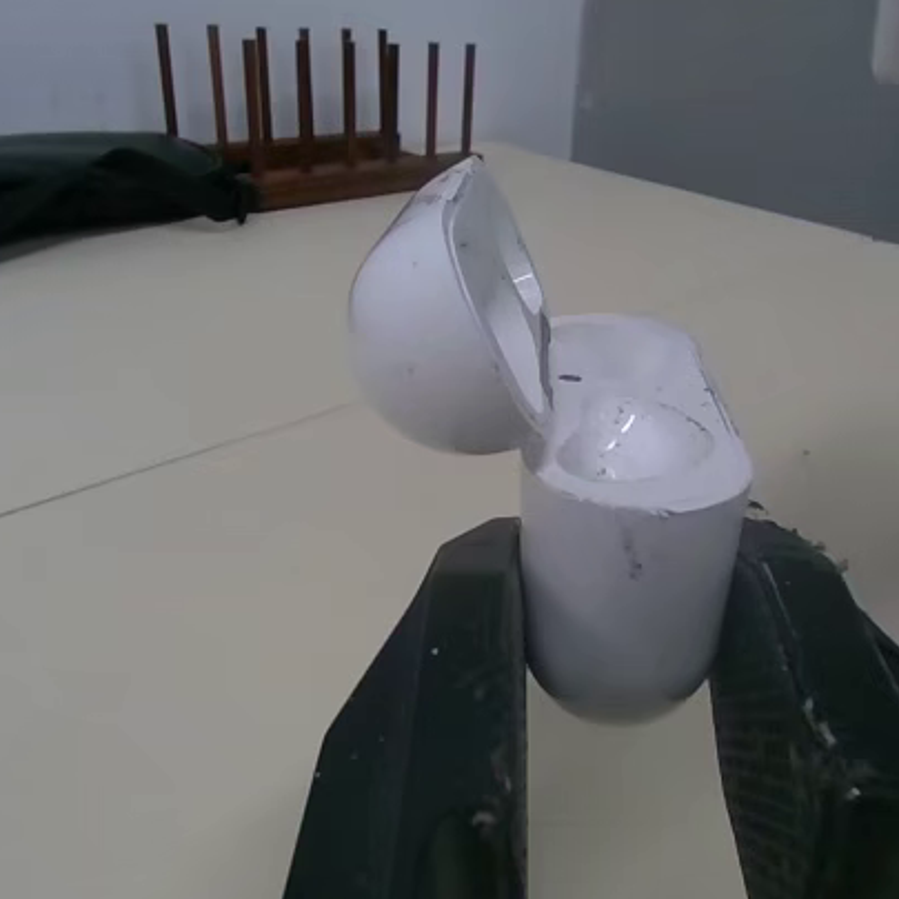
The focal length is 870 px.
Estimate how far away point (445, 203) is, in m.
0.073
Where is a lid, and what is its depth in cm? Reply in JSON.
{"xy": [447, 318], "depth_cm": 6.9}
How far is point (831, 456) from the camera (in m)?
0.313
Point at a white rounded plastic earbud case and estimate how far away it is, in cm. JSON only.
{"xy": [615, 418], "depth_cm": 7.9}
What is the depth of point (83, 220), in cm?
49.4
